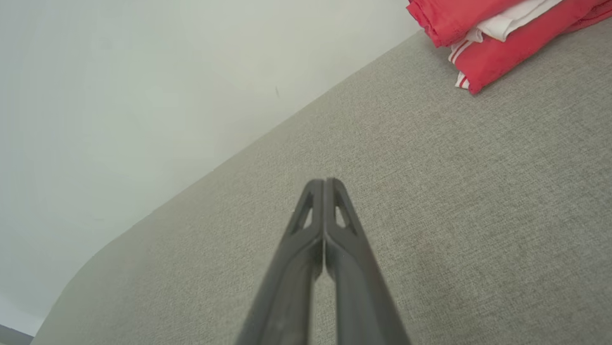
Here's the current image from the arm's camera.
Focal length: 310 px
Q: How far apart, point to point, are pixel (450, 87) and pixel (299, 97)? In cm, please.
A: Roughly 39.8 centimetres.
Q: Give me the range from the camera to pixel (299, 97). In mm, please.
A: Roughly 625 millimetres.
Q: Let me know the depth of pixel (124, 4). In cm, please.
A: Roughly 54.5 centimetres.
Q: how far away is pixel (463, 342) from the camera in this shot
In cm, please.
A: Roughly 14.0 centimetres.
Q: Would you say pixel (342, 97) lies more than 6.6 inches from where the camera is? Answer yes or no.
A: Yes.
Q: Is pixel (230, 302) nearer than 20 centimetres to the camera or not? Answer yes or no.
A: No.
